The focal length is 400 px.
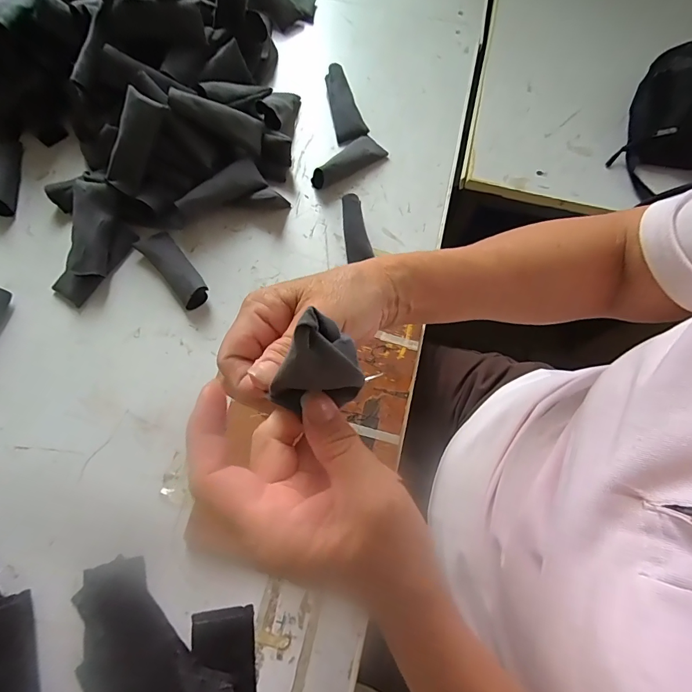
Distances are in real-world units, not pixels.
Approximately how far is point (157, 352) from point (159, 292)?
0.07 meters

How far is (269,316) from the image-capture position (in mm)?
214

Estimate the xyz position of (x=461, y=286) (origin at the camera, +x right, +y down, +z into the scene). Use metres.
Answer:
(0.078, -0.040, 0.269)

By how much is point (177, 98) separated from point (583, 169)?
1.670ft

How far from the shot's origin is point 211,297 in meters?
0.46

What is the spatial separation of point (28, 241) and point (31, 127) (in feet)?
0.59

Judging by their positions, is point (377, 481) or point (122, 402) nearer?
point (377, 481)

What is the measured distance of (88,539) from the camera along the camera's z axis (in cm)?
37.8

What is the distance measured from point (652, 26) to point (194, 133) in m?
1.21

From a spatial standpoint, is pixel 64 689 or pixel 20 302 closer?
pixel 64 689

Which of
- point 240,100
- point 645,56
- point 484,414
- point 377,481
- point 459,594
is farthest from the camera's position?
point 645,56

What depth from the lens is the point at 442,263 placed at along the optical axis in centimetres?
26.4

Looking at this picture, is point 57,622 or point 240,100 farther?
point 240,100

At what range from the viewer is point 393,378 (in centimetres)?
42.5

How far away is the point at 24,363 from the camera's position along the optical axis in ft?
1.40

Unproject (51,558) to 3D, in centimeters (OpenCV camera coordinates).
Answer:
(-27.7, 19.9, 37.1)

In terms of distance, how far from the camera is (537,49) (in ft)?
3.10

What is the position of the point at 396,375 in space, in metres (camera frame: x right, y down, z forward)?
(0.054, 0.032, 0.427)

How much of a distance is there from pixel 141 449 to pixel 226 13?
54.5 cm

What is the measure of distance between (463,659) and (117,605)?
0.33m

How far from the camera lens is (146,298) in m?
0.46

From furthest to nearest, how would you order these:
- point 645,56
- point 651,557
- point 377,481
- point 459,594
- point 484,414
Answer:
point 645,56 > point 484,414 > point 459,594 > point 651,557 > point 377,481

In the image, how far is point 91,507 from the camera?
1.273 ft
